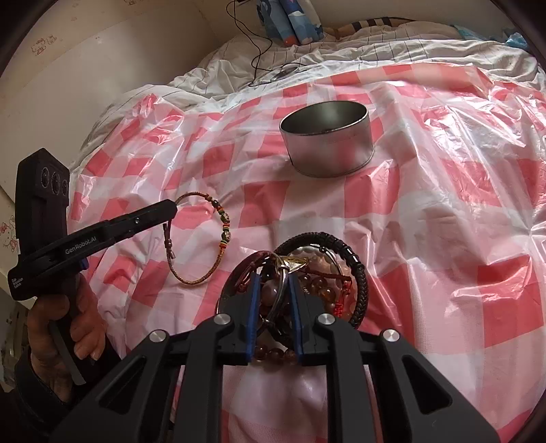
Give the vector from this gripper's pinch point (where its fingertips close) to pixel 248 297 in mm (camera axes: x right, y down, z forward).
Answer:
(-13, -4, -35)

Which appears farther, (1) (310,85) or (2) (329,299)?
(1) (310,85)

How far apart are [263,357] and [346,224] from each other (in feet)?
0.38

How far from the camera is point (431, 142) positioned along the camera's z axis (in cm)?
15.0

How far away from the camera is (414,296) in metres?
0.09

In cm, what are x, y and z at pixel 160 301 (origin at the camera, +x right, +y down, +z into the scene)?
(-10.9, 7.0, 17.2)

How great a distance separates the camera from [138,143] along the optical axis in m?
0.36

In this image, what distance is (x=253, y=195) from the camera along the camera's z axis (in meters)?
0.23

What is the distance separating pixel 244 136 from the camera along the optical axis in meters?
0.31

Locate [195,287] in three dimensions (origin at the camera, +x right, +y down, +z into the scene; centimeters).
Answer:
(-7.0, 5.2, 17.2)

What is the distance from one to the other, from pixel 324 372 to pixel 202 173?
31.7 cm

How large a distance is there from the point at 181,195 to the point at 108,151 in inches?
9.52

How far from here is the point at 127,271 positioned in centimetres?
24.1

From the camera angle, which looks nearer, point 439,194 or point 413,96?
point 439,194

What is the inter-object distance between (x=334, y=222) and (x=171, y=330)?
0.546 feet

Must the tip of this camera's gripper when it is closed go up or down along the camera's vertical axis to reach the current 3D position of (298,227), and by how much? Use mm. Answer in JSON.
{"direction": "up", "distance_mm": 38}

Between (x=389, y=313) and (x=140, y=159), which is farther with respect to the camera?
(x=140, y=159)

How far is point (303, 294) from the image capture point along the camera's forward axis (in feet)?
0.31

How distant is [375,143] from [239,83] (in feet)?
2.31

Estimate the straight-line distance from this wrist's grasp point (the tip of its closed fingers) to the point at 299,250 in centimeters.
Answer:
3.2

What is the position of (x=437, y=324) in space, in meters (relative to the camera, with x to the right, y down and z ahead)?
(0.086, 0.050, 0.076)

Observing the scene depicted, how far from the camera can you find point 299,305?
8.7cm

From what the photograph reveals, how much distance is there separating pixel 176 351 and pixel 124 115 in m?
0.57

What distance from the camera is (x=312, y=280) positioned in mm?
126

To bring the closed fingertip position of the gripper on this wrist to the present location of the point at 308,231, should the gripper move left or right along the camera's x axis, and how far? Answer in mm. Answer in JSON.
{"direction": "right", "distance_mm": 27}

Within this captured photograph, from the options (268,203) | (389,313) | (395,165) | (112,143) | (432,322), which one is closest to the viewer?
(432,322)

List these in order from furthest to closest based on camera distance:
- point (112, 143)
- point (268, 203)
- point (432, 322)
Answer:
1. point (112, 143)
2. point (268, 203)
3. point (432, 322)
